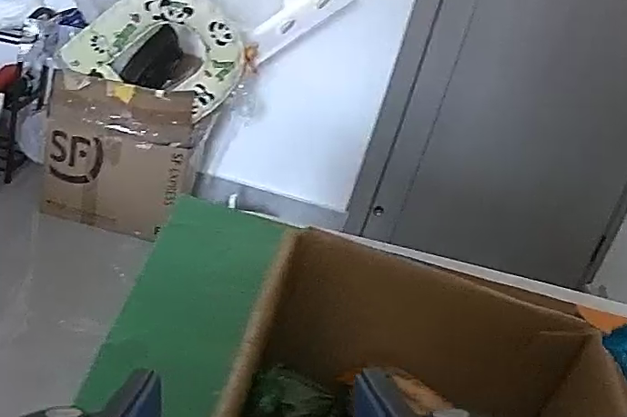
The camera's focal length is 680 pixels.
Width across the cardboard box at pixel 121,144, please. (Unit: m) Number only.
0.40
